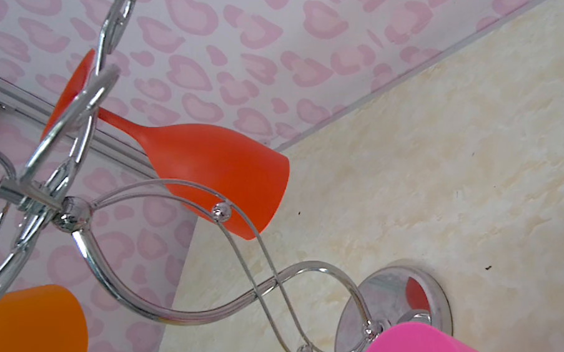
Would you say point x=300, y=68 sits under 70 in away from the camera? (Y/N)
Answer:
Y
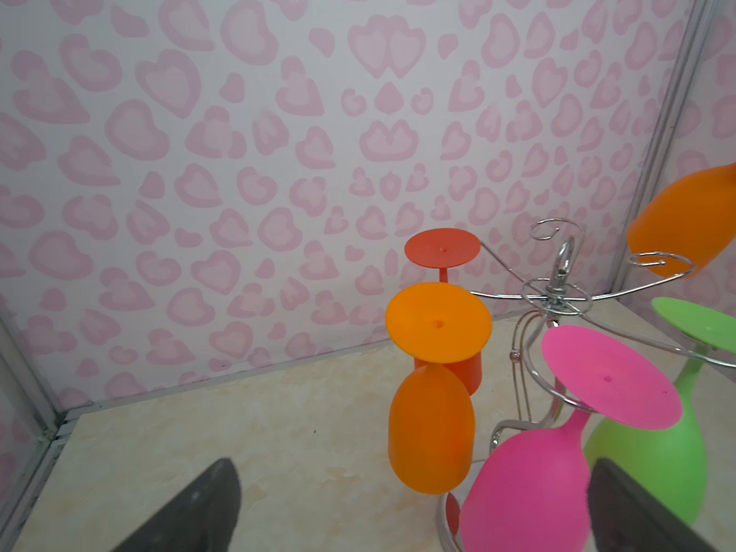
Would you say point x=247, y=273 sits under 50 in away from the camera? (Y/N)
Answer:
Y
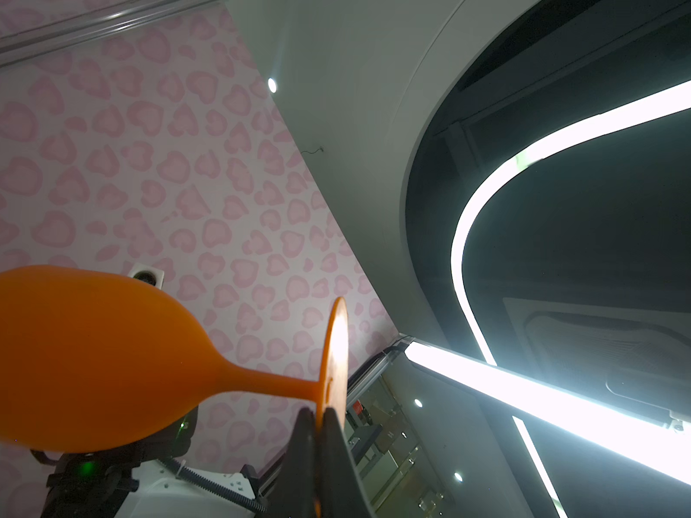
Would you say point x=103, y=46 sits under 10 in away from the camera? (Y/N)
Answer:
N
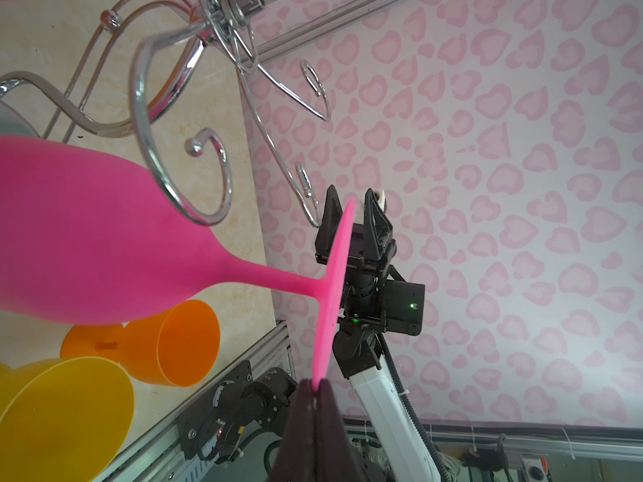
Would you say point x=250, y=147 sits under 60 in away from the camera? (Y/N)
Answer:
Y
